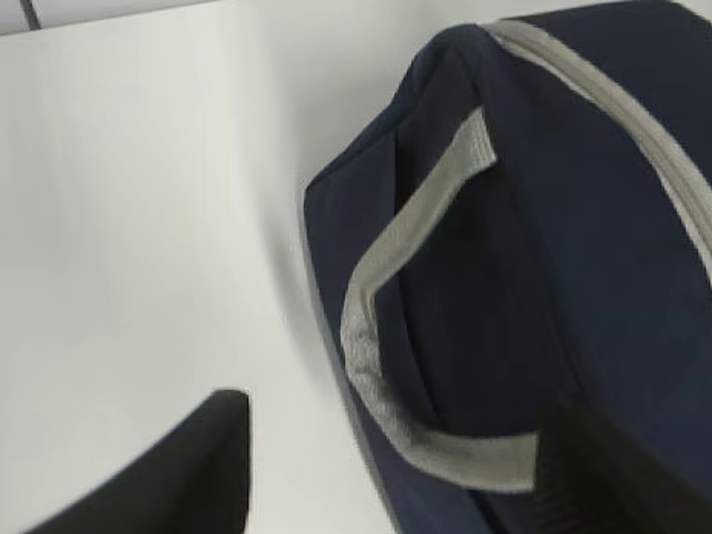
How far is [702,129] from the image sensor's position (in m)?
0.260

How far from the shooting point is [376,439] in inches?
16.45

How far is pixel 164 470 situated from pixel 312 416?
0.358m

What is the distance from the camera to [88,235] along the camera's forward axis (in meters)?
0.452

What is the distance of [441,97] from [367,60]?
0.261 meters

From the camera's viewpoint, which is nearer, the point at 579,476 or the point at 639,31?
the point at 579,476

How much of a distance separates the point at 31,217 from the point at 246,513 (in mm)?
379

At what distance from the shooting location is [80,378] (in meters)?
0.428

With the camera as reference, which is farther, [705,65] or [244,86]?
[244,86]

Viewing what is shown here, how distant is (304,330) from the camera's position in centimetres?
45.5

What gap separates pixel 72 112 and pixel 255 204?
0.124 metres

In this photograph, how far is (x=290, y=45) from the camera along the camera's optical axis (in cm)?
51.3

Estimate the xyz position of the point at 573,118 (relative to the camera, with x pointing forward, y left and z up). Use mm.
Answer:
(248, -72, 49)

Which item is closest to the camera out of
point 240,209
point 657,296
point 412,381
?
point 657,296

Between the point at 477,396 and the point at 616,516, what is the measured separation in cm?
20.1

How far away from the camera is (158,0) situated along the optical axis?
504mm

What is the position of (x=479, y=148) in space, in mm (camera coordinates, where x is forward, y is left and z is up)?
(247, -41, 39)

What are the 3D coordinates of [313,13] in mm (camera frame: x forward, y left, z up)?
(523, 29, 175)

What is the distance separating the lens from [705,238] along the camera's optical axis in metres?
0.241

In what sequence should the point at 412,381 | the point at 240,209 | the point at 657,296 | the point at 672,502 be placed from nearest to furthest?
the point at 672,502
the point at 657,296
the point at 412,381
the point at 240,209

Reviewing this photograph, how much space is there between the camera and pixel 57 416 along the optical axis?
0.420 m

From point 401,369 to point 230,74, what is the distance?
0.257m

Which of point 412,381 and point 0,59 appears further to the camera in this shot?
point 0,59
